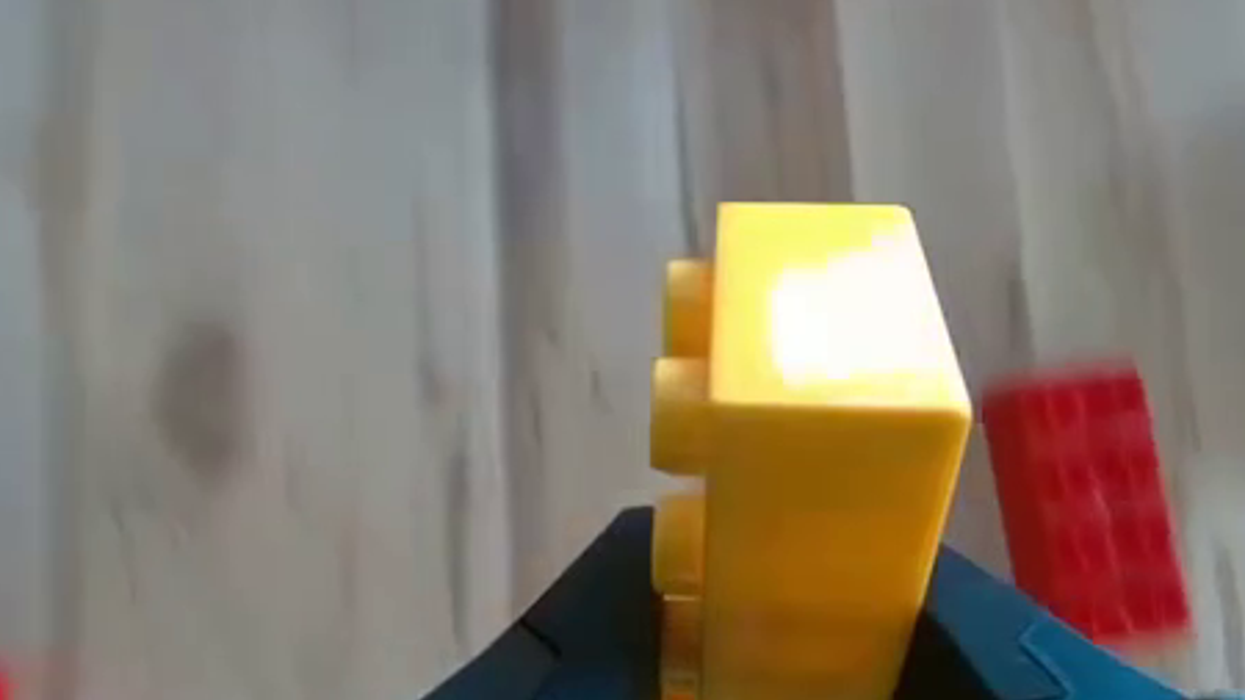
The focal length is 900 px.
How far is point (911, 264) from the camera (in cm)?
8.4
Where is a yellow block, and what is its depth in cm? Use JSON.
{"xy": [806, 502], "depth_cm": 7.2}
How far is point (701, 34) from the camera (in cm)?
21.9
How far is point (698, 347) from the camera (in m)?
0.08
